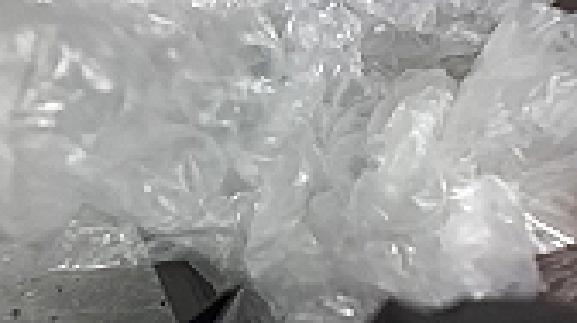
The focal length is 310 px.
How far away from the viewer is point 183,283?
13.6 centimetres

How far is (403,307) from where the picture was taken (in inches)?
3.60

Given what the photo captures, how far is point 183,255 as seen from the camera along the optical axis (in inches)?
5.63

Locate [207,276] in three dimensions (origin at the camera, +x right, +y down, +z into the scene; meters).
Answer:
(-0.036, 0.052, 0.141)

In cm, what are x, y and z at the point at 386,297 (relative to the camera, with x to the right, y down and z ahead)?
(3.5, 4.8, 11.1)

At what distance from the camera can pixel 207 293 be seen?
0.440ft

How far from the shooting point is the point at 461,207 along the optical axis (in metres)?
0.116

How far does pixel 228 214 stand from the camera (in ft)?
0.426

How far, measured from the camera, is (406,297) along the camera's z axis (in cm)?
10.9

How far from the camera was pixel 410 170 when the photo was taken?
11.3cm

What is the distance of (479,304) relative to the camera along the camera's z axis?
0.286 feet
